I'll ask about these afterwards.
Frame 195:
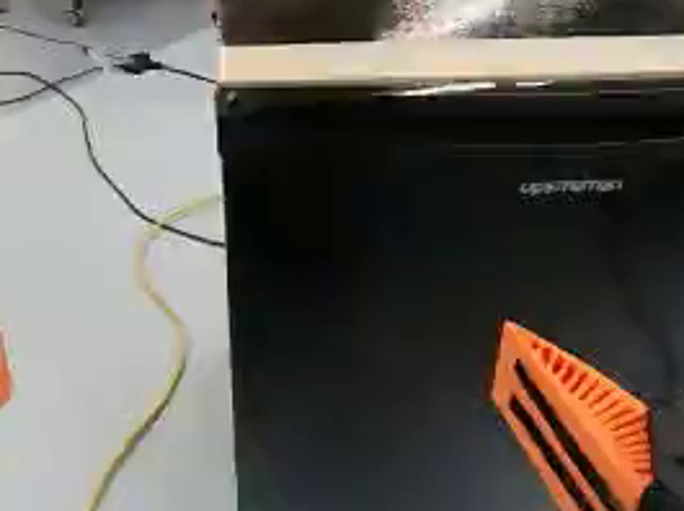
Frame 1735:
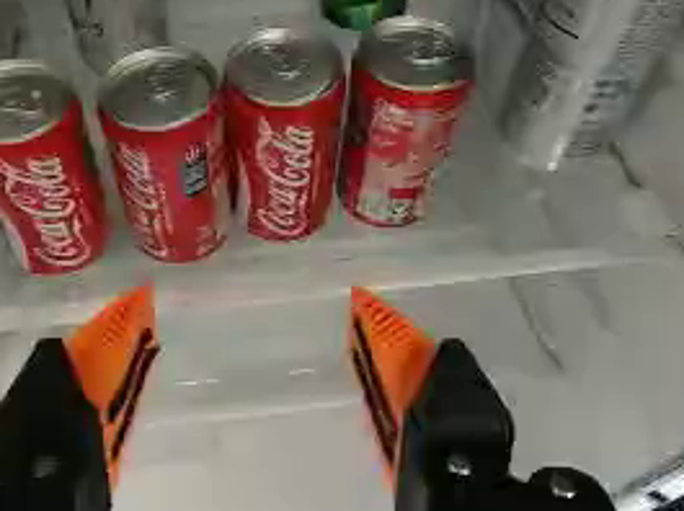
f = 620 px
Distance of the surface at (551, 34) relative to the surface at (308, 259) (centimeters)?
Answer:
17 cm
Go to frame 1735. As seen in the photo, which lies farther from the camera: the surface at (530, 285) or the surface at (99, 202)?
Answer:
the surface at (530, 285)
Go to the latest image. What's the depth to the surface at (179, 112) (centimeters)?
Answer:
26 cm
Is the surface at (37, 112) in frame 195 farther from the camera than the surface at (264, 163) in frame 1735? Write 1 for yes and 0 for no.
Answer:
1
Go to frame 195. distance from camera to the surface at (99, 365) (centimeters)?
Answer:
112 cm
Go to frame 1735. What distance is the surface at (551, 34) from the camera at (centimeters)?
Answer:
33 cm
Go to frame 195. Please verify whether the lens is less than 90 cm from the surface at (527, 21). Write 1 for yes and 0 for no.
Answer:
1
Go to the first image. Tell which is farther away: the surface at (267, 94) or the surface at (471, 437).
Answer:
the surface at (471, 437)
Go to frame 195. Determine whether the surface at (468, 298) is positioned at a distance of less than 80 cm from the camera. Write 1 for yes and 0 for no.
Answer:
1
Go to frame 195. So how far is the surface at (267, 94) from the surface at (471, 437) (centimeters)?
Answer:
44 cm
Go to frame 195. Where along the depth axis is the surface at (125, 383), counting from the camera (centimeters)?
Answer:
110 cm
